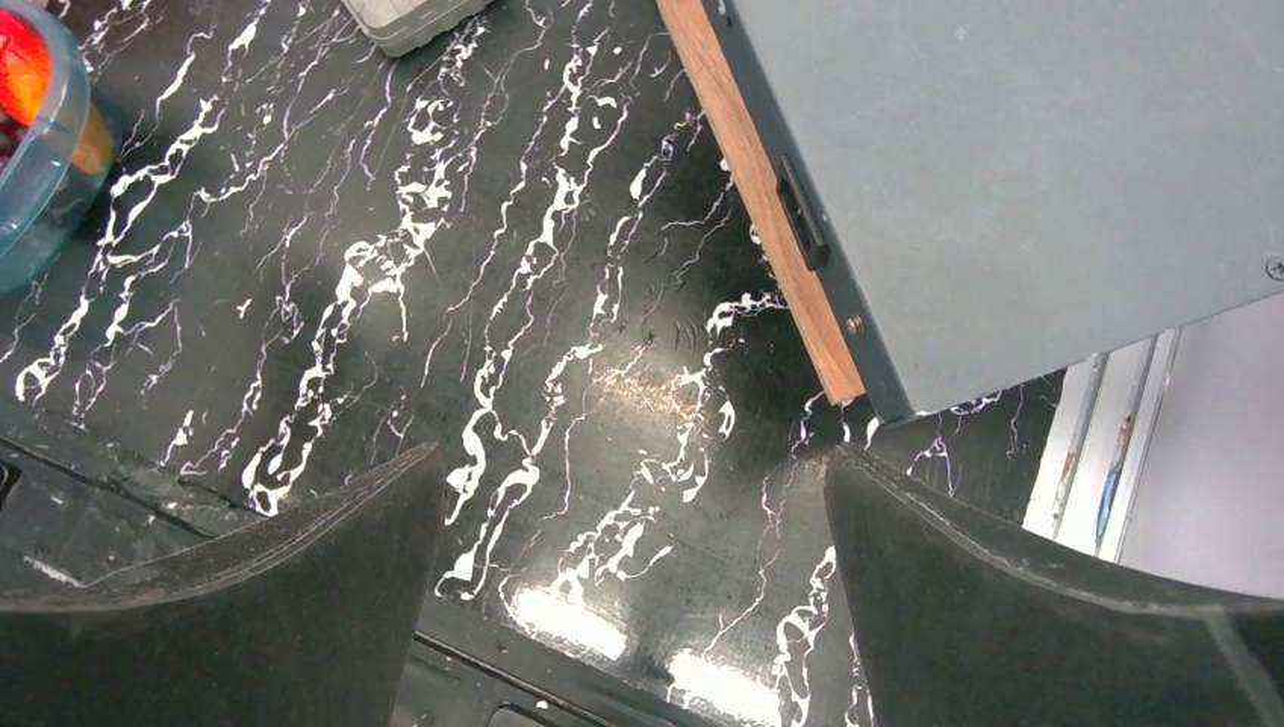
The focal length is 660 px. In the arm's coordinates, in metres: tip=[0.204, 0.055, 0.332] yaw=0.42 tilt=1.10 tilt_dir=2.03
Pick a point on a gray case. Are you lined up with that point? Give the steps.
Gray case: at (1027, 147)
Where the gripper would land, going straight down: (667, 497)
Gap right in the image ≈ 0.106 m
Gap up in the image ≈ 0.082 m
Image right, in the arm's axes = (cos(yaw), sin(yaw)) = (cos(0.42), sin(0.42)) = (0.913, 0.408)
Image up, in the arm's axes = (-sin(yaw), cos(yaw)) = (-0.408, 0.913)
Move = gap right × image right + gap up × image up = 0.106 × (0.913, 0.408) + 0.082 × (-0.408, 0.913) = (0.063, 0.118) m
New position = tip + move = (0.204, 0.055) + (0.063, 0.118) = (0.267, 0.173) m
Length of the move = √(0.063² + 0.118²) = 0.134 m
Lined up (within 0.02 m)? 0.134 ≥ 0.02, so no
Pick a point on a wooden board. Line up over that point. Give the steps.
Wooden board: at (710, 97)
Where the gripper would land, going straight down: (667, 497)
Gap right in the image ≈ 0.040 m
Gap up in the image ≈ 0.307 m
Image right, in the arm's axes = (cos(yaw), sin(yaw)) = (cos(0.42), sin(0.42)) = (0.913, 0.408)
Image up, in the arm's axes = (-sin(yaw), cos(yaw)) = (-0.408, 0.913)
Move = gap right × image right + gap up × image up = 0.040 × (0.913, 0.408) + 0.307 × (-0.408, 0.913) = (-0.089, 0.297) m
New position = tip + move = (0.204, 0.055) + (-0.089, 0.297) = (0.115, 0.352) m
Length of the move = √((-0.089)² + 0.297²) = 0.310 m
Lined up already (within 0.02 m)? 0.310 ≥ 0.02, so no
